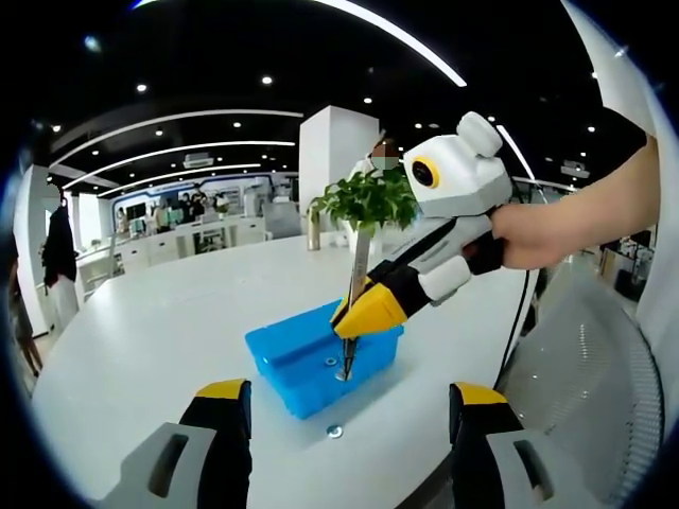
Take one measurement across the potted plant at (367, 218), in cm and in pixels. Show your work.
Actual span ~ 27.9 cm
Endpoints: (351, 177), (380, 248)
Span in the image = sqrt((380 - 351)**2 + (248 - 177)**2) = 77 px
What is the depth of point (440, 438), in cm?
16.9
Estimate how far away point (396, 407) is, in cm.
21.5
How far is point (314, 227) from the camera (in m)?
0.89
